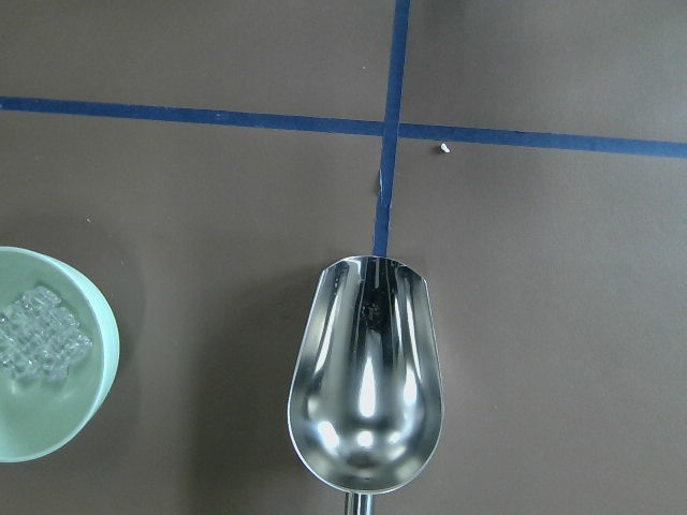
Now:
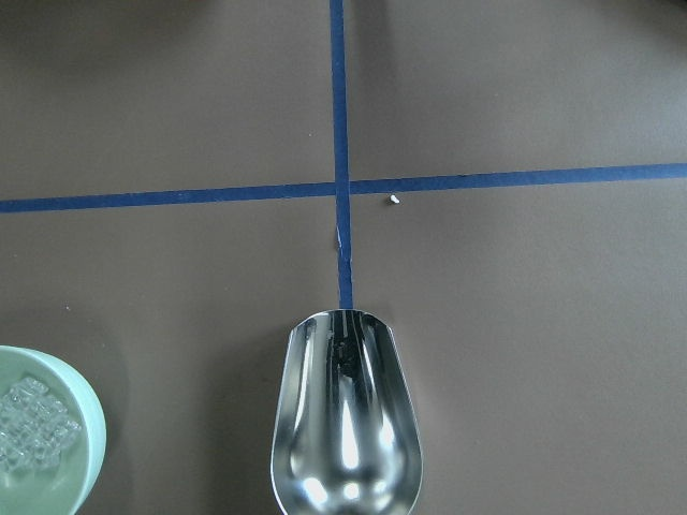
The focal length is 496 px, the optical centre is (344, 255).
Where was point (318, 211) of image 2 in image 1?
[362, 151]
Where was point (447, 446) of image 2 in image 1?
[463, 407]
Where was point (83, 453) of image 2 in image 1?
[93, 369]
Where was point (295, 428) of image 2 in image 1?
[316, 371]
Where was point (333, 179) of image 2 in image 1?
[382, 119]
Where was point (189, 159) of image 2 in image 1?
[232, 78]
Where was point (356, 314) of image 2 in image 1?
[391, 264]
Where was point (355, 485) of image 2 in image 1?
[369, 433]
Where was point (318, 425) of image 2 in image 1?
[339, 370]
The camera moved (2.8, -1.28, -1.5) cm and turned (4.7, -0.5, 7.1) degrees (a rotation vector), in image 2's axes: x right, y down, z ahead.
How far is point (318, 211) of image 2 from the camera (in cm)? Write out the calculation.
Match in image 1: (362, 151)
Lens distortion: small
With the camera's turn undone = (362, 151) rotated by (-4.7, 0.5, -7.1) degrees = (356, 191)
Shift in x = 356 - 318 = 38 px
Pixels from centre = 356 - 344 = 12 px
Depth = (focal length * move right - pixels from centre * move ahead) / shift = (496 * 2.8 - 12 * (-1.5)) / 38 = (1388.8 - (-18)) / 38 = 1406.8 / 38 = 37.0 cm
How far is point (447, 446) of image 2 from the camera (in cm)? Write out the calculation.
Match in image 1: (463, 407)
Lens distortion: small
With the camera's turn undone = (463, 407) rotated by (-4.7, 0.5, -7.1) degrees = (492, 436)
Shift in x = 492 - 447 = 45 px
Pixels from centre = 492 - 344 = 148 px
Depth = (focal length * move right - pixels from centre * move ahead) / shift = (496 * 2.8 - 148 * (-1.5)) / 45 = (1388.8 - (-222)) / 45 = 1610.8 / 45 = 35.8 cm
